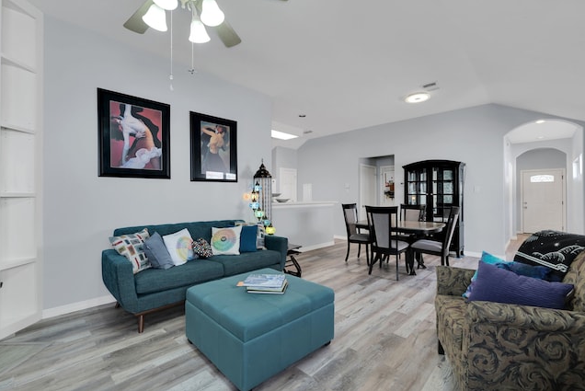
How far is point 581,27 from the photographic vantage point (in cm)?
210

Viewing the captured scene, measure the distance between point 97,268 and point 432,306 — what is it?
3486 mm

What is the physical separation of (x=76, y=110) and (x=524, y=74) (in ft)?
16.3

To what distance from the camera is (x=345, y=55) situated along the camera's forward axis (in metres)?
3.13

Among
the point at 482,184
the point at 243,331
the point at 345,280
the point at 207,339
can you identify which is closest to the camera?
the point at 243,331

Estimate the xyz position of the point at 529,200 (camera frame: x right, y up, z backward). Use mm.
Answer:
(6591, -131, -7452)

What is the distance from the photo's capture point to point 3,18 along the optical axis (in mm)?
2252

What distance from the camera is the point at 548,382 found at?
1.16 meters

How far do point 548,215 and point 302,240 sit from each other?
6968 mm

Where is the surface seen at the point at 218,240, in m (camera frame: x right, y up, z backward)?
(-0.87, -0.53, -3.12)

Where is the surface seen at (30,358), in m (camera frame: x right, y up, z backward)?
(-1.85, -1.15, -1.88)

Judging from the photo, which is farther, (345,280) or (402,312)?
(345,280)

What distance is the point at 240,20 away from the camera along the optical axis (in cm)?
250

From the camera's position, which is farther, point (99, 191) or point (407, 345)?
point (99, 191)

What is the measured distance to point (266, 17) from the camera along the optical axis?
8.03 feet

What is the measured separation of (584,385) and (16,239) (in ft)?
12.6

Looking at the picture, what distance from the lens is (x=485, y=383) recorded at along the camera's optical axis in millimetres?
1218

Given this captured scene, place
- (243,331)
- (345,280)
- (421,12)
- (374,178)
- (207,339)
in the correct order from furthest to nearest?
(374,178) → (345,280) → (421,12) → (207,339) → (243,331)

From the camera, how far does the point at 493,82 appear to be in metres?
3.66

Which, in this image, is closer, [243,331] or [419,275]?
[243,331]

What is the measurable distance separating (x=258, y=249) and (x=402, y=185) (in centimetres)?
381

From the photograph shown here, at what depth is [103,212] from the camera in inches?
110

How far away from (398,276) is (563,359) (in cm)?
261
